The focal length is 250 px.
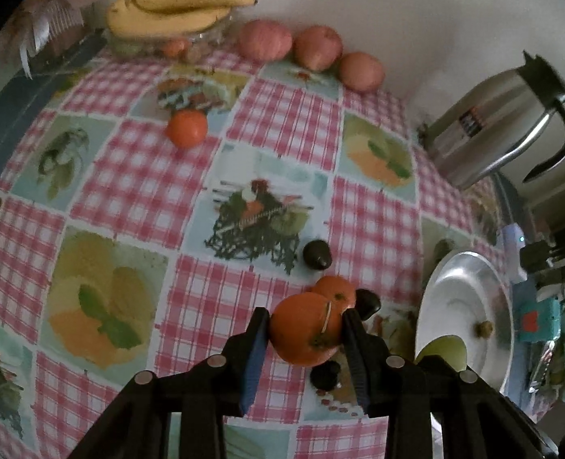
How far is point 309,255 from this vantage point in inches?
7.87

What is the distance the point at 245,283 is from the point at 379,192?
17.9 centimetres

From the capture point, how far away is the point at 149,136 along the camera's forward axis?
0.711 feet

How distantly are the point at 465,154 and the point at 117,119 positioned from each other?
1.487ft

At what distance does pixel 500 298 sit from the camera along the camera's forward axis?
0.25 metres

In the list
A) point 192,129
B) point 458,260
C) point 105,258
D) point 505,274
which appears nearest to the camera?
point 105,258

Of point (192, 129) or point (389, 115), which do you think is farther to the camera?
point (389, 115)

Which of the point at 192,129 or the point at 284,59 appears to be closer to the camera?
the point at 192,129

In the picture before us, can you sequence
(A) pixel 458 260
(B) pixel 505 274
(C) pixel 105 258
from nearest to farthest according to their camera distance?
(C) pixel 105 258
(A) pixel 458 260
(B) pixel 505 274

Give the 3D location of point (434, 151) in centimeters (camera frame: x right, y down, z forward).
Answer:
(23.3, -12.7, 32.5)

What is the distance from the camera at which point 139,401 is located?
0.06 m

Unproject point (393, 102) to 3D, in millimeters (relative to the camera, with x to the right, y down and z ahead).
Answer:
(185, -225, 362)

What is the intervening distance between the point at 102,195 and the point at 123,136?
0.228 feet

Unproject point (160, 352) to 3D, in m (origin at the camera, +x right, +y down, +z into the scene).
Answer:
(-0.094, 0.090, 0.156)

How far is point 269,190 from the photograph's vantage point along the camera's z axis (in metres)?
0.23

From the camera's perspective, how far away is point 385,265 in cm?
23.5

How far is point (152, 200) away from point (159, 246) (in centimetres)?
4.3

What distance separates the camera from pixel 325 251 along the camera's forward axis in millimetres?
203

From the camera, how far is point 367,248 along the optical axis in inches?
9.29

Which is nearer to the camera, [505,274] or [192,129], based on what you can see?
[192,129]

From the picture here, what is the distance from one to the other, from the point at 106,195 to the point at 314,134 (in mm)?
227

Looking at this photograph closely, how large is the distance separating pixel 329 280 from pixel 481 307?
0.26 meters

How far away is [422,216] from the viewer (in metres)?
0.28
